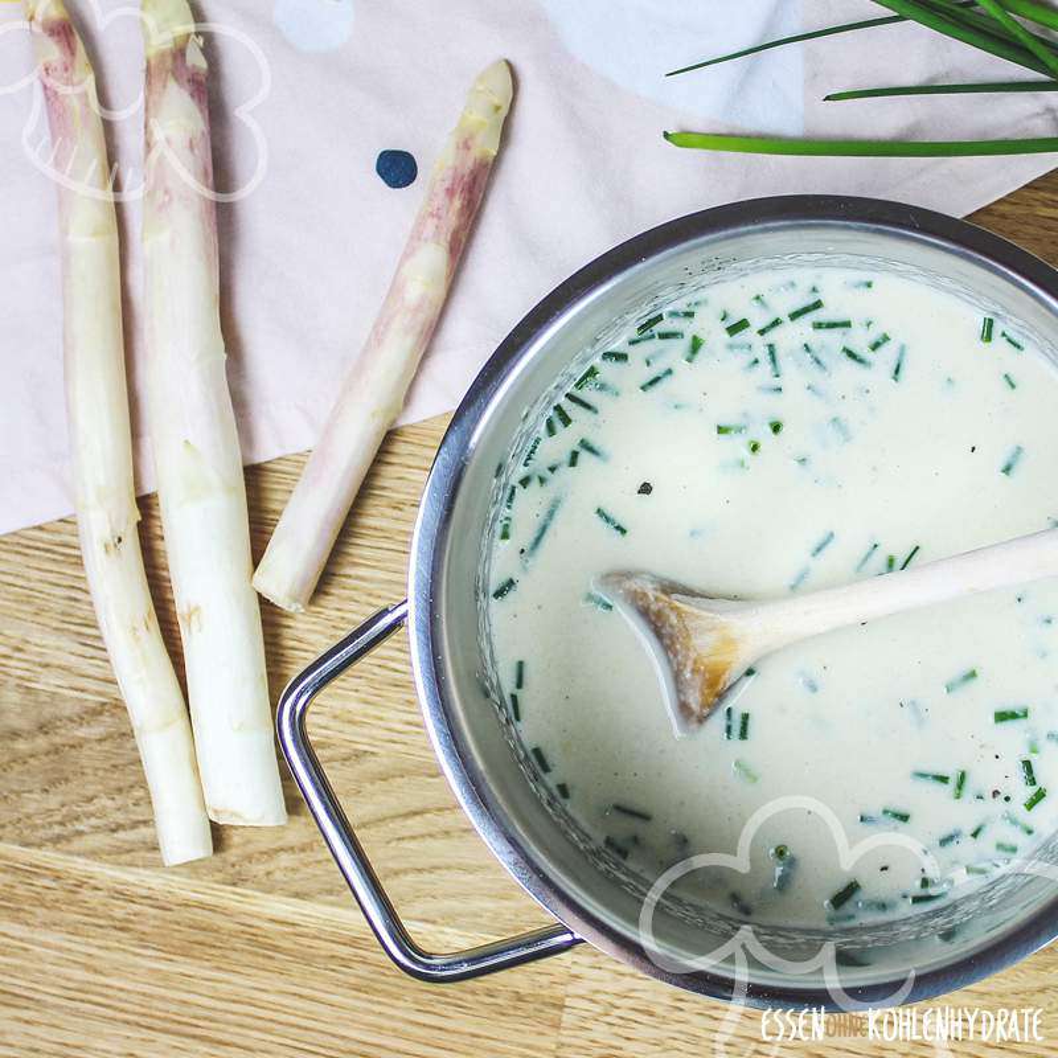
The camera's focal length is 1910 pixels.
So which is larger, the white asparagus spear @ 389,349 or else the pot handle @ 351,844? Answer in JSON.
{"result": "white asparagus spear"}
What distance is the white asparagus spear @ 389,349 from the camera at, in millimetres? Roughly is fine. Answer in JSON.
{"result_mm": 522}
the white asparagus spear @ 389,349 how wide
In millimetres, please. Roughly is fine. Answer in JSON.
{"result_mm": 15}
